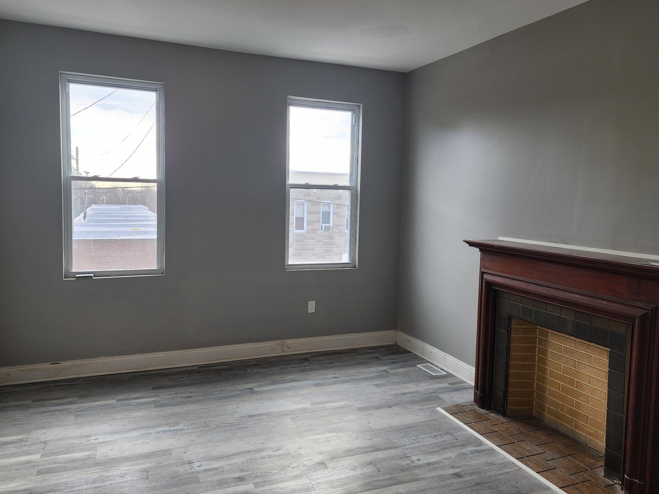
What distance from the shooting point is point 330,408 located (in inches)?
137

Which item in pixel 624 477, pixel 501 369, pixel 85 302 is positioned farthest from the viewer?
pixel 85 302

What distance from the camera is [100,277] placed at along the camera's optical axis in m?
3.99

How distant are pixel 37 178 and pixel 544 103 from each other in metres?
3.68

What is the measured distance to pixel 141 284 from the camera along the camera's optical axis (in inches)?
162

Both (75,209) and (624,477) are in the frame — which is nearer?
(624,477)

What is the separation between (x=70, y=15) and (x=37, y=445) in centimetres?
281

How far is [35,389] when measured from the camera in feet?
12.2

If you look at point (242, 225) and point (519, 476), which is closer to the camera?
point (519, 476)

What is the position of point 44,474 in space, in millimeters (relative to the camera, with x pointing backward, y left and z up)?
(-2611, 1472, -1174)

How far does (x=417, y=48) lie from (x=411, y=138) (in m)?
0.98

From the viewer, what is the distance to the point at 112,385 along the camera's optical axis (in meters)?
3.82

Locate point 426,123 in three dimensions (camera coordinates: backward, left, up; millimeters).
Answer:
(-4530, -892, 1139)

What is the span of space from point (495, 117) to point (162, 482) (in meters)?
3.22

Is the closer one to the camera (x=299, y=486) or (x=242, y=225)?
(x=299, y=486)

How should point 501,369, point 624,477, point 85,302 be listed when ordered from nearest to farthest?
point 624,477 → point 501,369 → point 85,302

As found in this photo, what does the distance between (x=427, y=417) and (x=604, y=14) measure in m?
2.72

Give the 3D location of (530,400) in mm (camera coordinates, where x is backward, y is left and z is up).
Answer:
(-3381, -1374, -1047)

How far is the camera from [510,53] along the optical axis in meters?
3.52

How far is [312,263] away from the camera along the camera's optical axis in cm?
474

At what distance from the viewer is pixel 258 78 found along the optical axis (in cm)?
431

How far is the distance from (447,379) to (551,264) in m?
1.54

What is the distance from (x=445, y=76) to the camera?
4.23m
